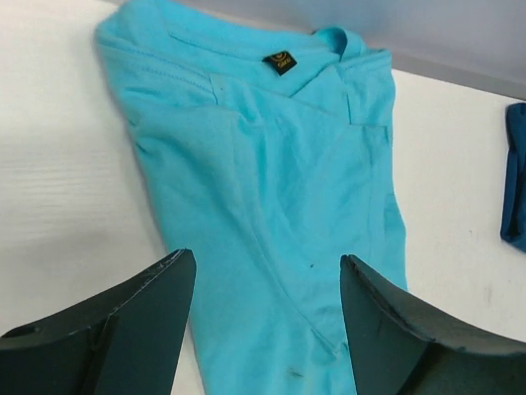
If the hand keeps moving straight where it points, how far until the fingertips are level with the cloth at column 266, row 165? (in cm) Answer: ~12.0 cm.
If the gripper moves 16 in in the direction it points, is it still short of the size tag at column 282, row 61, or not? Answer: No.
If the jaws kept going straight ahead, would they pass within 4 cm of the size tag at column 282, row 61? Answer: Yes.
